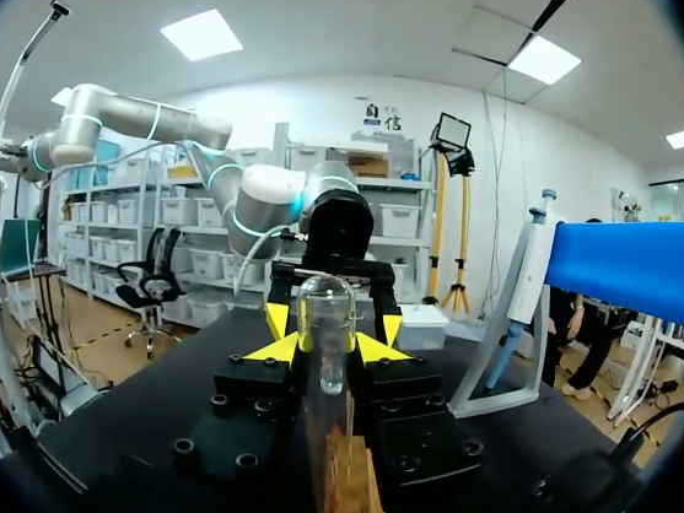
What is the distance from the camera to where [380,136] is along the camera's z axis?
2.244 meters

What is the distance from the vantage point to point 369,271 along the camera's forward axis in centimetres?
28.4

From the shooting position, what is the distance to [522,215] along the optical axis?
7.346 ft

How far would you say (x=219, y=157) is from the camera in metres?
0.530

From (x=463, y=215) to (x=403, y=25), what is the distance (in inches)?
63.92

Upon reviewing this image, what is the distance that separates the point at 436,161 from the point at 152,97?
11.333ft

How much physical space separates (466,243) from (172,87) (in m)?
3.578

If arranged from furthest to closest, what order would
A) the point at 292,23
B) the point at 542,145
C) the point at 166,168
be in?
1. the point at 542,145
2. the point at 166,168
3. the point at 292,23

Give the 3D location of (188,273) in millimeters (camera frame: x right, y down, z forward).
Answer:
(-1320, 160, 1960)

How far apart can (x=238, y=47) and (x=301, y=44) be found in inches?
22.54

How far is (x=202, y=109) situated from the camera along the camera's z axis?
2.284 meters

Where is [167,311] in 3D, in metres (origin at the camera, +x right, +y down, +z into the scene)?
(-1.612, 0.537, 1.984)

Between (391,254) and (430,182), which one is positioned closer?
(430,182)

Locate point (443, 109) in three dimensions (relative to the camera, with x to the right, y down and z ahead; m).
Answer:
(1.062, -1.472, 2.190)

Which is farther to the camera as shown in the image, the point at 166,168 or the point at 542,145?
the point at 542,145

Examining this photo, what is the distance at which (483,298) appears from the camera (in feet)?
7.553

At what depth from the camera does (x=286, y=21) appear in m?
1.383

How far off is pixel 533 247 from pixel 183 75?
3.248 meters

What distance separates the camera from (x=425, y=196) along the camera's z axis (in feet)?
6.762

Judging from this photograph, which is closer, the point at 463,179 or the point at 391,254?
the point at 463,179

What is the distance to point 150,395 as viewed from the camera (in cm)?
25.2

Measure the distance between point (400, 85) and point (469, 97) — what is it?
78.1 cm

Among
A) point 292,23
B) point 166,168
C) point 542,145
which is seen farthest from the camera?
point 542,145
